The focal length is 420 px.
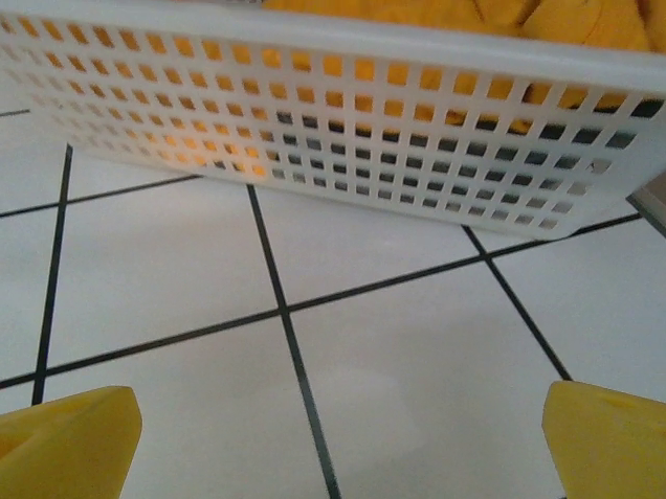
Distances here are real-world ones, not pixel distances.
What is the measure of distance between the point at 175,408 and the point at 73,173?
0.161 m

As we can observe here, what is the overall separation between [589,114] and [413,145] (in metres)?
0.058

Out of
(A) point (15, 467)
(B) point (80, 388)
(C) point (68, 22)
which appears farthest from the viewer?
(B) point (80, 388)

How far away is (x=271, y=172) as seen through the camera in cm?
20.5

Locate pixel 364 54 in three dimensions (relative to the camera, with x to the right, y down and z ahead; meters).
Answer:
(0.009, -0.056, 0.119)

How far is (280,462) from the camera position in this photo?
143 millimetres

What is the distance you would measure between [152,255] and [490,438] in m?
0.167

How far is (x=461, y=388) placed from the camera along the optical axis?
16.0 cm

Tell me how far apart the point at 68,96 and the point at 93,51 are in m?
0.047

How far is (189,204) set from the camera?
22.2 cm

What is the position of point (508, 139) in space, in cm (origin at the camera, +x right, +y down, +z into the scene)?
(6.0, -3.8, 14.2)

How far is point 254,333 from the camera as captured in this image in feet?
0.572

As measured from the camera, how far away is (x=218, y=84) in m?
0.154

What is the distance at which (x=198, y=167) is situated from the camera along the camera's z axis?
0.222 metres

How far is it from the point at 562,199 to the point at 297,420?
0.445 ft

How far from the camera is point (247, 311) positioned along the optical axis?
18.1 cm

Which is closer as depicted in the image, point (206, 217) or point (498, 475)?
point (498, 475)

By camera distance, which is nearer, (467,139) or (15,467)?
(15,467)

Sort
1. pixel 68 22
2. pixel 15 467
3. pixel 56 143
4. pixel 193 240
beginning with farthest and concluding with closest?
pixel 56 143 > pixel 193 240 > pixel 68 22 > pixel 15 467

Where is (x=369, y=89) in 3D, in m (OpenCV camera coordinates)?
(0.012, -0.053, 0.136)

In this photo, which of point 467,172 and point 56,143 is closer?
point 467,172

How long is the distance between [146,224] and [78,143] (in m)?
0.067

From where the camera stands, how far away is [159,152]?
215 millimetres
